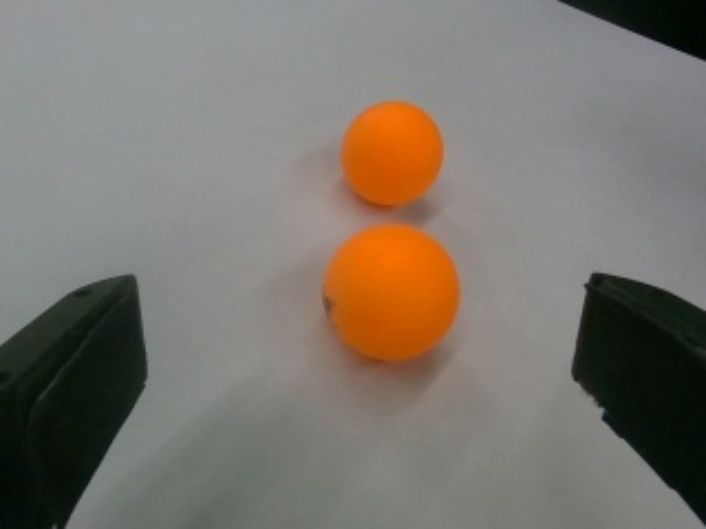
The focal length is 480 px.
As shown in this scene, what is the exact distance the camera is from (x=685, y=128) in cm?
31.2

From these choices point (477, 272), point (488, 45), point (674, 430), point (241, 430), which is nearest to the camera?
point (674, 430)

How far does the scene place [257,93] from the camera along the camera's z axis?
9.38 inches

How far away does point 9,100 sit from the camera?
19.4cm

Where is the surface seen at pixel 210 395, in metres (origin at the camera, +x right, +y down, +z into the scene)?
(-0.040, 0.037, 0.132)

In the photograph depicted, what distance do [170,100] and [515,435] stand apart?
0.653 ft

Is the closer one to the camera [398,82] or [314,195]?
[314,195]

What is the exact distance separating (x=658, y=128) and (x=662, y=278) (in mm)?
140

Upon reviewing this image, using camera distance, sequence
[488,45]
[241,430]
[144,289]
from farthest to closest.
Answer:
1. [488,45]
2. [144,289]
3. [241,430]

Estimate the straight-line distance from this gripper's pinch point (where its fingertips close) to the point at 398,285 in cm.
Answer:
1.8

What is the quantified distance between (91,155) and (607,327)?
0.19m

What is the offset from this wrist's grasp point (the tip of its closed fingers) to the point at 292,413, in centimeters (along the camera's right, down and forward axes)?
(-1.6, 3.5, 2.0)

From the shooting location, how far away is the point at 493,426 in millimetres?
146

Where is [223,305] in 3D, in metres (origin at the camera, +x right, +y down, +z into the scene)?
(-0.042, 0.013, 0.152)

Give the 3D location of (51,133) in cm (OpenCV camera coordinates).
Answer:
(-12.5, -5.4, 18.7)

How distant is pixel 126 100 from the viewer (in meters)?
0.21

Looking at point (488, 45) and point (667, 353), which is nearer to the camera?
point (667, 353)

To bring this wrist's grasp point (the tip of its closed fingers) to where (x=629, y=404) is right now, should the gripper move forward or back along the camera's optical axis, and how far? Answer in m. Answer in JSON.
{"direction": "back", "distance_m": 0.038}

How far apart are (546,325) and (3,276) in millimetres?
183

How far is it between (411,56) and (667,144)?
0.16m

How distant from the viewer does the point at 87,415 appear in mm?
68

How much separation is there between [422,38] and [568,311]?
221 mm

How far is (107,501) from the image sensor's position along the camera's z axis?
10.9 centimetres

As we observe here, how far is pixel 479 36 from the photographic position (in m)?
0.35

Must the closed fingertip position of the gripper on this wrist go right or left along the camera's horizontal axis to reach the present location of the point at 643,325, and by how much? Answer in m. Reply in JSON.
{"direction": "right", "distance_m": 0.043}

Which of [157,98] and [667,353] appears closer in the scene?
[667,353]

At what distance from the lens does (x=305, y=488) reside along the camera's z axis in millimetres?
122
